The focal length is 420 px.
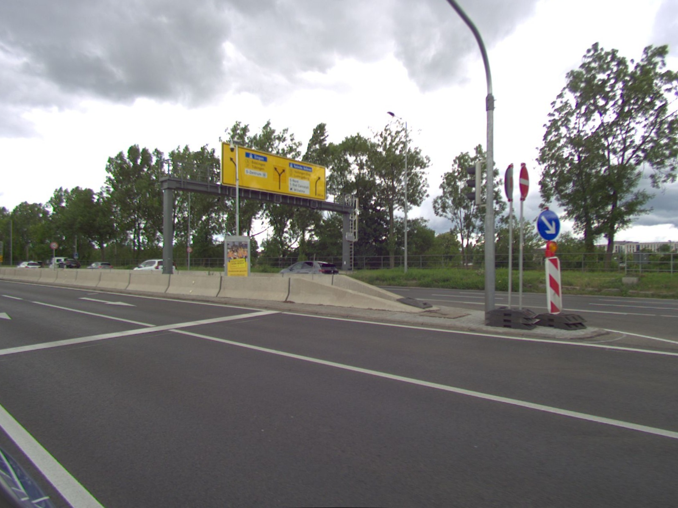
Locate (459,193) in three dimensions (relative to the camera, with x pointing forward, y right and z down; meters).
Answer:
(36.46, 10.39, -5.11)

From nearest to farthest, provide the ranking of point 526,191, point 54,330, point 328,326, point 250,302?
1. point 526,191
2. point 328,326
3. point 54,330
4. point 250,302

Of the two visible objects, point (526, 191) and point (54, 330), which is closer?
point (526, 191)

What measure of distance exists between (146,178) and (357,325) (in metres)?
70.7

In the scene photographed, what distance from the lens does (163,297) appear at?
17.4 metres

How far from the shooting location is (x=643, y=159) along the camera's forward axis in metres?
26.4

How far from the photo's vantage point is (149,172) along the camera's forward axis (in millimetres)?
68435

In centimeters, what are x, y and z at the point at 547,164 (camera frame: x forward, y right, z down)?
(2941, 1453, -611)

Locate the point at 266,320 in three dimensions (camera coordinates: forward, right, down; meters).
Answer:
(11.28, -1.94, 1.73)

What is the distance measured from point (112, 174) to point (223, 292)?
60543mm

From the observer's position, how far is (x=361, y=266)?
41.7 metres

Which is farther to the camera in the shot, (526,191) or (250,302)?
(250,302)

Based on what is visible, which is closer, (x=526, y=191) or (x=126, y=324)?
(x=526, y=191)

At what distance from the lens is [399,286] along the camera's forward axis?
1119 inches

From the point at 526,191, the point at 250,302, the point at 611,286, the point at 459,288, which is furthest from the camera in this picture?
the point at 459,288

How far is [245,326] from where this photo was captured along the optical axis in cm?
1050

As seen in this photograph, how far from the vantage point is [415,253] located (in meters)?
39.9

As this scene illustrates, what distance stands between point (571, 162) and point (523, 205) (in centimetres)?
2720

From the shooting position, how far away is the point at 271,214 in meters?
50.2

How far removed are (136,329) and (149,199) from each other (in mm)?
57222

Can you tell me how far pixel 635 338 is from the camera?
7.62 meters

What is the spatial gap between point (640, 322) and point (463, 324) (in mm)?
4547

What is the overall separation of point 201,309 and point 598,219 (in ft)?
85.3
